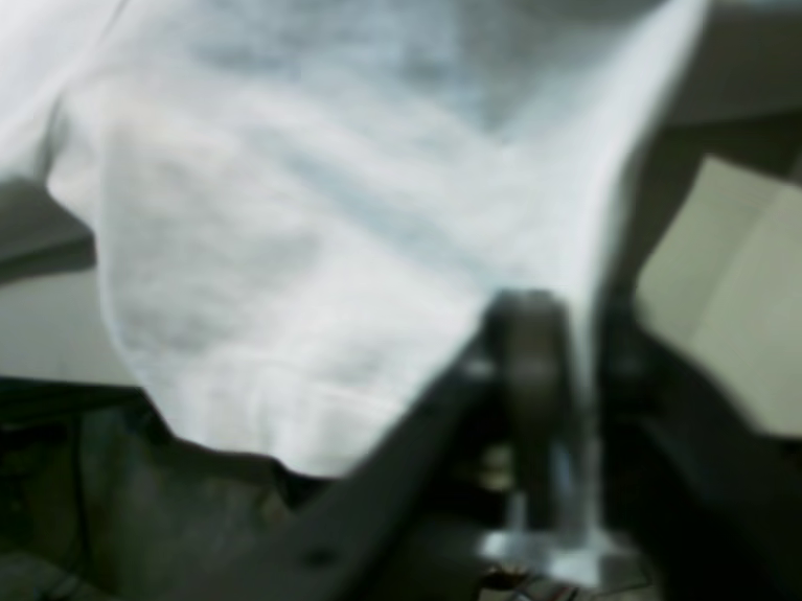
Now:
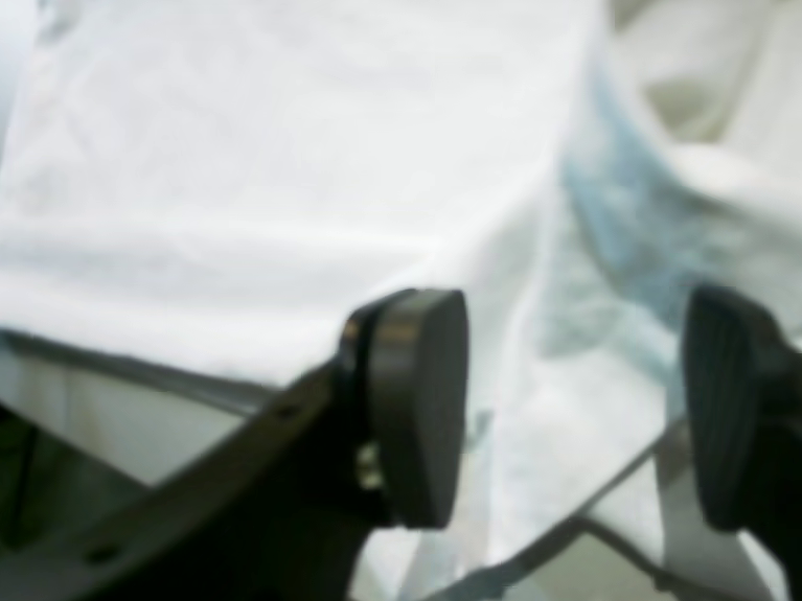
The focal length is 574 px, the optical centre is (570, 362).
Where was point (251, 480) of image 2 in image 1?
on the gripper
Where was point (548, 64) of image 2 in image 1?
out of view
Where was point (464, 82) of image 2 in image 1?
out of view
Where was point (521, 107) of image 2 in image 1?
out of view
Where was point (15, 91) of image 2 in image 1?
out of view
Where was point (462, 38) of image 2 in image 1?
out of view
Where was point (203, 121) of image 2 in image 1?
out of view
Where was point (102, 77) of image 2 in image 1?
out of view
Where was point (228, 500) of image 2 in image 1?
on the gripper
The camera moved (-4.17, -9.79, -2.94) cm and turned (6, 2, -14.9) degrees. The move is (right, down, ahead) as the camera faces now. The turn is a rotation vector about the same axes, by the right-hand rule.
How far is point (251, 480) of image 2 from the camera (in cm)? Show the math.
Same point in image 1: it moves with the camera, so can't triangulate
Depth by eye ≈ 6.6 cm
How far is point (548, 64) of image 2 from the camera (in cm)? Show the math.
Same point in image 1: out of view, so can't triangulate
Depth by eye ≈ 19.1 cm
